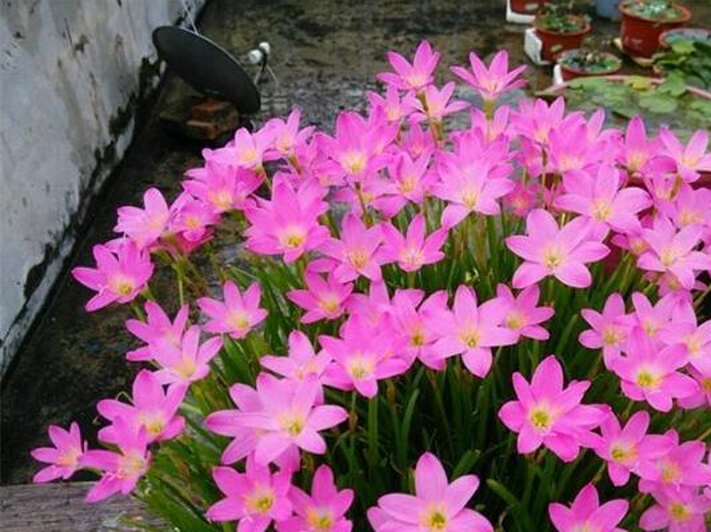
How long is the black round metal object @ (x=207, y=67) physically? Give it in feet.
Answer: 1.3 ft.
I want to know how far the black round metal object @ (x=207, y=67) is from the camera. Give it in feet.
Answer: 11.2 ft.
